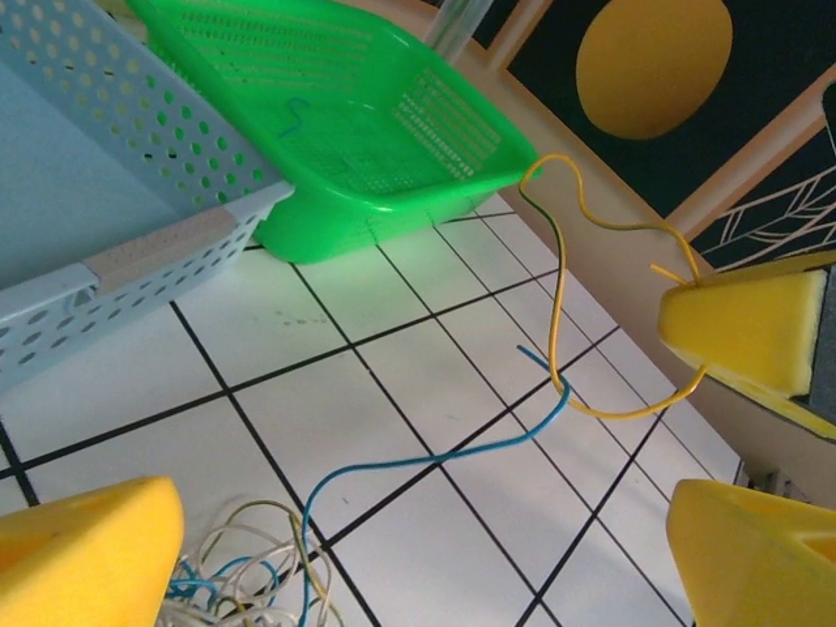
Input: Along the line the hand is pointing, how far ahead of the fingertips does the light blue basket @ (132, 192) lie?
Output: About 0.273 m.
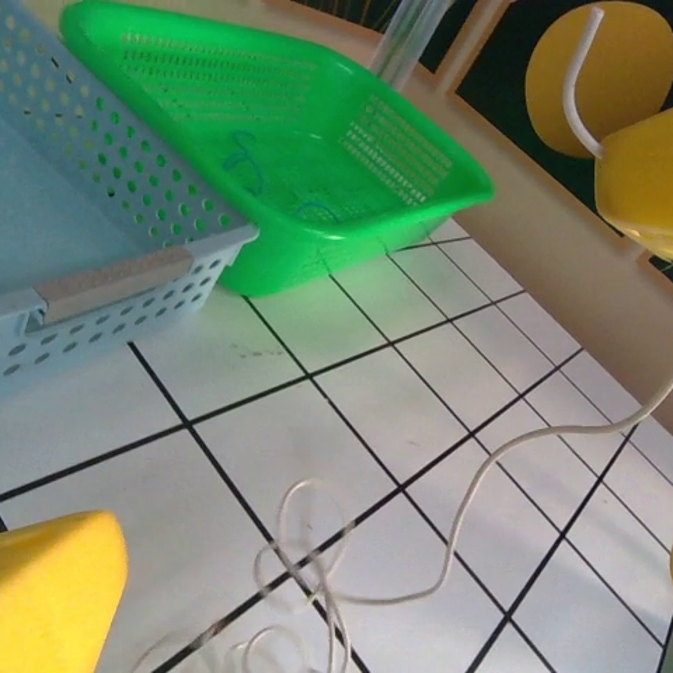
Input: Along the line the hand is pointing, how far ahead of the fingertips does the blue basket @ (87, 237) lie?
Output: About 0.286 m.
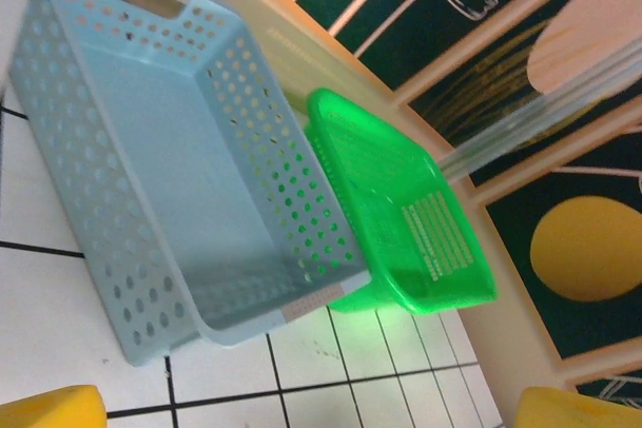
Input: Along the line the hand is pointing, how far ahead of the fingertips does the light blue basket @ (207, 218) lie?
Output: About 0.270 m.
